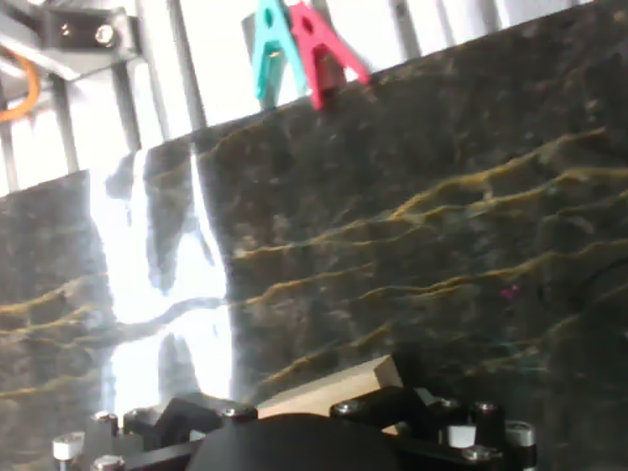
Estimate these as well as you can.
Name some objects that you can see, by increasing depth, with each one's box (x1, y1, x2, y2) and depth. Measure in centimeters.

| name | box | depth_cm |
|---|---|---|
| red clothespin | [289, 3, 370, 110] | 29.9 |
| teal clothespin | [253, 0, 306, 99] | 30.5 |

